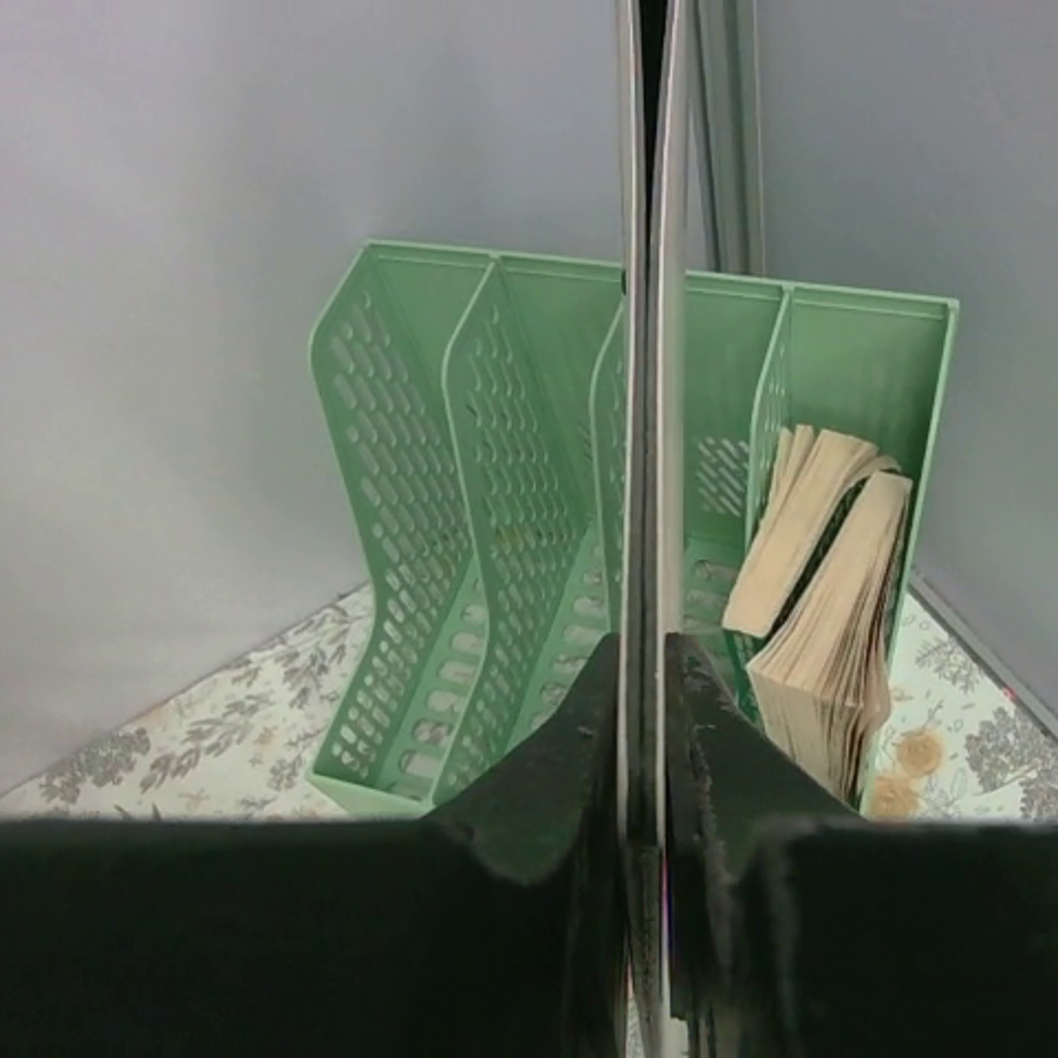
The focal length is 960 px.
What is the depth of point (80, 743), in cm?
69.2
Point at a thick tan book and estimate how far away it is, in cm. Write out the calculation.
Pixel: (818, 666)
Edge pixels: (742, 606), (889, 621)
Size in the image = sqrt((889 - 742)^2 + (621 - 606)^2) = 148 px
True size: about 7.1 cm
Depth = focal length * true size / size in the image = 960 * 7.1 / 148 = 46.1 cm
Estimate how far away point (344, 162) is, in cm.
50.2
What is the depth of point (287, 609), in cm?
71.9
